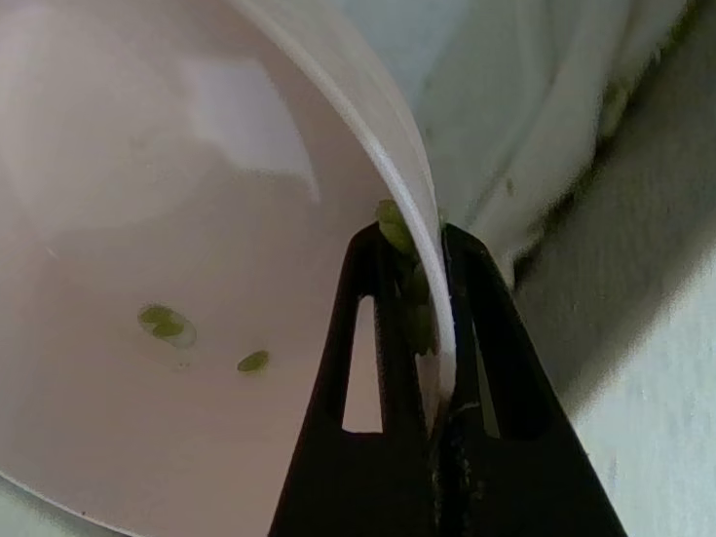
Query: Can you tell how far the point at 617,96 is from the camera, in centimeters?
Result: 37.9 centimeters
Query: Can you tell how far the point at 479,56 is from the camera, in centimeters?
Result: 40.4 centimeters
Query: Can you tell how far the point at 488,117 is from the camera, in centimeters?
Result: 41.2 centimeters
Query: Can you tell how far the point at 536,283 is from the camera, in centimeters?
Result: 39.4 centimeters
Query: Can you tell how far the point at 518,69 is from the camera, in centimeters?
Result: 39.7 centimeters
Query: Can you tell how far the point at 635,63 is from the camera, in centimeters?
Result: 37.5 centimeters
